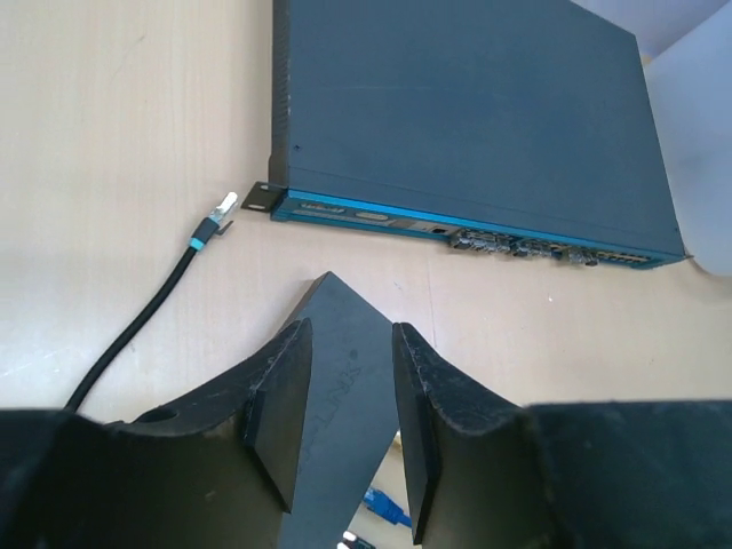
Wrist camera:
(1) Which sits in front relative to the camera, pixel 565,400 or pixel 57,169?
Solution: pixel 57,169
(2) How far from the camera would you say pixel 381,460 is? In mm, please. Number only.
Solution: 281
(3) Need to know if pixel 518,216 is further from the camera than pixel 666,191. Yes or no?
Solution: No.
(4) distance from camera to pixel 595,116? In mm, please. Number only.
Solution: 453
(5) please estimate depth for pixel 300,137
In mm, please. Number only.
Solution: 285
